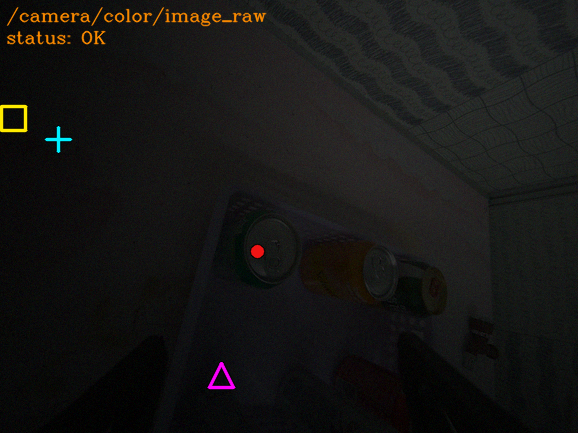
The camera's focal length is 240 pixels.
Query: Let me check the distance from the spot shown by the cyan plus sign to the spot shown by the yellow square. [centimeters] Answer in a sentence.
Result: A straight line from the spot shown by the cyan plus sign to the spot shown by the yellow square would be 3.6 cm long.
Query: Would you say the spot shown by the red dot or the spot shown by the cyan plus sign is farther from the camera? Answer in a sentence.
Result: Measured from the camera, the farther of the spot shown by the red dot and the spot shown by the cyan plus sign is the spot shown by the cyan plus sign.
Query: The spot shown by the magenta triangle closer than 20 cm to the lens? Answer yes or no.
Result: no
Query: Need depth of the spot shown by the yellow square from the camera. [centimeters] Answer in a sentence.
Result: Looking through the camera, the spot shown by the yellow square is about 21.3 cm away.
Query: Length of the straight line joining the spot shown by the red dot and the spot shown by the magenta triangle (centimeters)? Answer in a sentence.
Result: The straight-line distance between the spot shown by the red dot and the spot shown by the magenta triangle is 16.7 cm.
